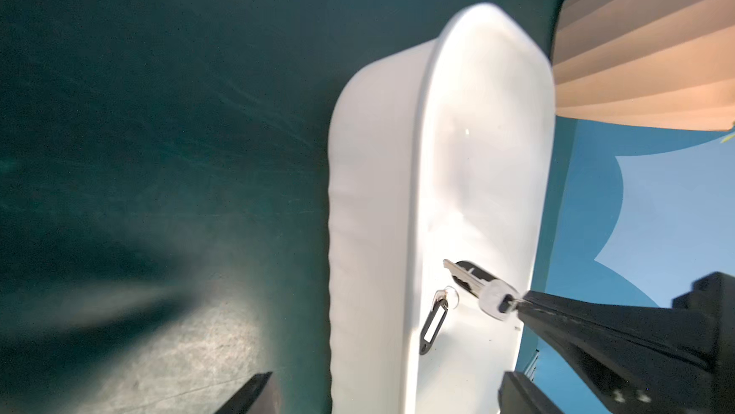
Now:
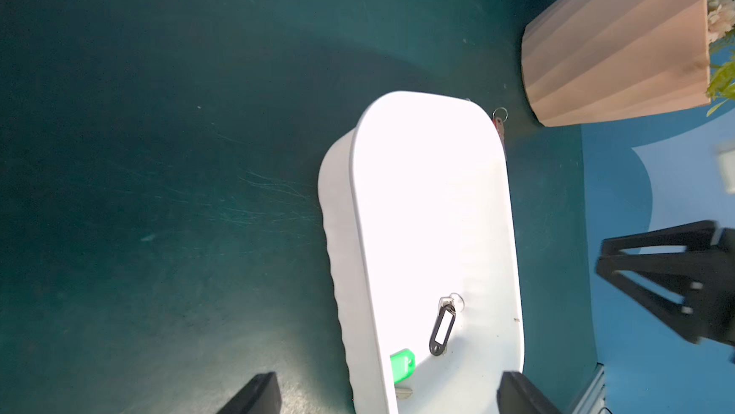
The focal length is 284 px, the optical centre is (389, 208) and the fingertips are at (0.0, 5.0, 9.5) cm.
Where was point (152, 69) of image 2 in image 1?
out of view
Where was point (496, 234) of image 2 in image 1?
[519, 233]
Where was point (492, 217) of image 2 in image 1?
[520, 213]
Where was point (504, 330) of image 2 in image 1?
[499, 336]
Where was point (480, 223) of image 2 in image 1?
[503, 216]
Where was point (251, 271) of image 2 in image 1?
[213, 245]
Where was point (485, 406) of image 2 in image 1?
[467, 413]
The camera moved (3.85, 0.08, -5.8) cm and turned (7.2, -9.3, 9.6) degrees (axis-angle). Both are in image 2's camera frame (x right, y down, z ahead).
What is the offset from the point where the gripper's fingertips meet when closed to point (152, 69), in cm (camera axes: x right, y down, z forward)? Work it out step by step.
Same point in image 1: out of view, so can't triangulate
Depth ≈ 14.1 cm
Right of the camera ≈ -11.8 cm
Down from the camera ≈ -6.5 cm
From the fingertips = (right, down, depth) - fingertips = (-11.8, -6.5, 14.1) - (0.0, 5.0, 9.5) = (-11.8, -11.5, 4.6) cm
Between the fingers? no
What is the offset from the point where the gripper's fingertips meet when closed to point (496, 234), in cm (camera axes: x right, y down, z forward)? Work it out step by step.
Same point in image 1: (519, 233)
Lens distortion: small
Corrected for the turn = (519, 233) rotated by (-7.2, 9.3, -9.6) degrees = (588, 245)
Parallax in x = 588 - 496 = 92 px
Pixels from centre = 588 - 389 = 199 px
Depth = (focal length × move right - pixels from centre × move ahead) / parallax = (284 × 3.85 - 199 × (-5.8)) / 92 = (1093.4 - (-1154.2)) / 92 = 2247.6 / 92 = 24.4 cm
Right of the camera = (x - centre x) × depth / focal length = (496 - 389) × 24.4 / 284 = 9.2 cm
Down from the camera = (y - centre y) × depth / focal length = (234 - 208) × 24.4 / 284 = 2.2 cm
From the fingertips = (right, down, depth) - fingertips = (9.2, 2.2, 24.4) - (0.0, 5.0, 9.5) = (9.2, -2.8, 14.9) cm
Between the fingers? no
